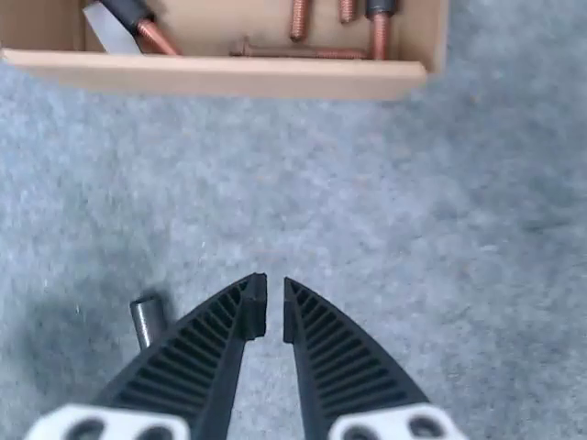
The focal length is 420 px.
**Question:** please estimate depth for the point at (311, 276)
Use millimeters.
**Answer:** 252 millimeters

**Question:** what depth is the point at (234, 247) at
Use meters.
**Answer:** 0.252 meters

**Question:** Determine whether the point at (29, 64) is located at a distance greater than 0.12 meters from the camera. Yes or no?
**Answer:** yes

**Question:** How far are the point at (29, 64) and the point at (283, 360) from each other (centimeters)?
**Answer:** 20.6 centimeters

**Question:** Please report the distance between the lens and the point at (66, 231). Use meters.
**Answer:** 0.255 meters

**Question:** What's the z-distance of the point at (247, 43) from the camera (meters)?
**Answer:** 0.241 meters

